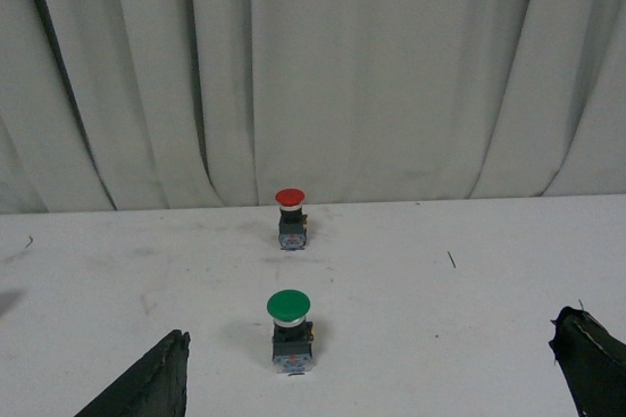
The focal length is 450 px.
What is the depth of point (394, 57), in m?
0.57
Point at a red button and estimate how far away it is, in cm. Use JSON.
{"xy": [288, 197], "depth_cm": 57.3}
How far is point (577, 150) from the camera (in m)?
0.65
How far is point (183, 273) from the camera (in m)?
0.57
